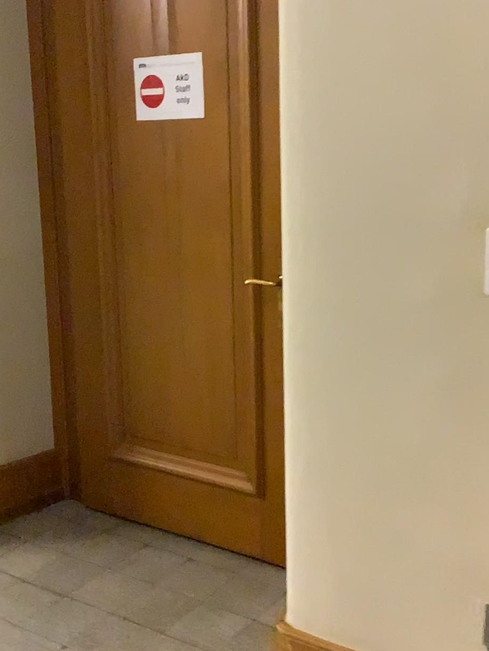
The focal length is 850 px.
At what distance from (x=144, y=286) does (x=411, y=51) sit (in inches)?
61.4

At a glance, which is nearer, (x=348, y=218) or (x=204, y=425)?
(x=348, y=218)

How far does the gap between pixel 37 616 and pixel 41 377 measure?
1065 mm

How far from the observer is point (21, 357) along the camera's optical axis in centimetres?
340

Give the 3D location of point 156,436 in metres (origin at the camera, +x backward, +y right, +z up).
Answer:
(-3.18, -0.33, -0.41)

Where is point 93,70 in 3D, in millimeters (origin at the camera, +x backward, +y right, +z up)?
(-2982, -542, 910)

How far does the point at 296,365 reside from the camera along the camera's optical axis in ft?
6.76

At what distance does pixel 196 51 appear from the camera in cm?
273

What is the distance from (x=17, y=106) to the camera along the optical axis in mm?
3204

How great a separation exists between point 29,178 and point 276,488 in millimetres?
1524

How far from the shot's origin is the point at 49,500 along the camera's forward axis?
137 inches

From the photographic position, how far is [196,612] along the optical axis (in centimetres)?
267

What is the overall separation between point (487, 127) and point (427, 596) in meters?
1.07

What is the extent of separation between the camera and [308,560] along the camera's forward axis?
216 centimetres

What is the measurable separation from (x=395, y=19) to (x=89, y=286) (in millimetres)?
1776

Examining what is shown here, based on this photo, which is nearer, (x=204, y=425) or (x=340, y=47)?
(x=340, y=47)

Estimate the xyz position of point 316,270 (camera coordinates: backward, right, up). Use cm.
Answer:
(-198, 17, 13)

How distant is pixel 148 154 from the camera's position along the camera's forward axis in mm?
2926

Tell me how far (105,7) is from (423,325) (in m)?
1.76

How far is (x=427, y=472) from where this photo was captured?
6.33ft
